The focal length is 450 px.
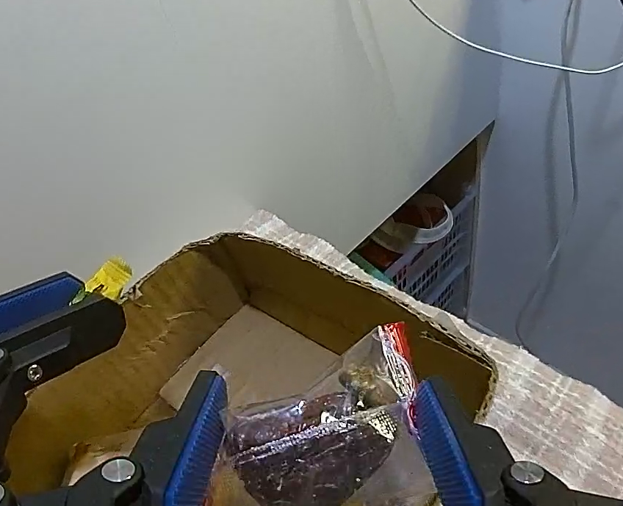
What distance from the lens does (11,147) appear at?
205 mm

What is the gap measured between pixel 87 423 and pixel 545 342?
82.9 centimetres

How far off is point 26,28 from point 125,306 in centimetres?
16.1

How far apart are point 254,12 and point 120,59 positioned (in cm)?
10.0

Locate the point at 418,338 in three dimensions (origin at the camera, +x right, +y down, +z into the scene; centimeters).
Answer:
(4.3, 3.4, 17.8)

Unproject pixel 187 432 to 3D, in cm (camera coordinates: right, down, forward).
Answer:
(-2.6, 3.7, 8.6)

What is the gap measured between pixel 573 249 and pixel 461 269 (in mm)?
229

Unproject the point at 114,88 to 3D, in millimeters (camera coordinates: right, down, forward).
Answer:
(-115, -97, 236)

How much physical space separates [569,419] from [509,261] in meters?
0.61

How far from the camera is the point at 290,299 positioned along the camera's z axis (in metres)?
0.24

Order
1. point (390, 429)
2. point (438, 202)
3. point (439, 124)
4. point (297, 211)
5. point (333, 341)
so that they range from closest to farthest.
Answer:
1. point (390, 429)
2. point (333, 341)
3. point (297, 211)
4. point (439, 124)
5. point (438, 202)

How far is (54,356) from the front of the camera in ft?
0.35

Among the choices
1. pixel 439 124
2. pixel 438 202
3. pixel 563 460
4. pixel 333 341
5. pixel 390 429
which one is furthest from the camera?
pixel 438 202

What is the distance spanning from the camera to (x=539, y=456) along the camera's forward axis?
17.8 centimetres

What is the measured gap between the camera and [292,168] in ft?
1.21

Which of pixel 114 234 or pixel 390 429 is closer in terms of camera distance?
pixel 390 429

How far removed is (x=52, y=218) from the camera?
0.24m

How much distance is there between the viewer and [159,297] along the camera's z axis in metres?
0.23

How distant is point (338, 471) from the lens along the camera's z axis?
0.11 m

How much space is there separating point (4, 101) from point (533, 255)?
0.75 m

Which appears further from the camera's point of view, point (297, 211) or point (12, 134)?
point (297, 211)

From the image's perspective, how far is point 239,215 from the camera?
1.146 feet
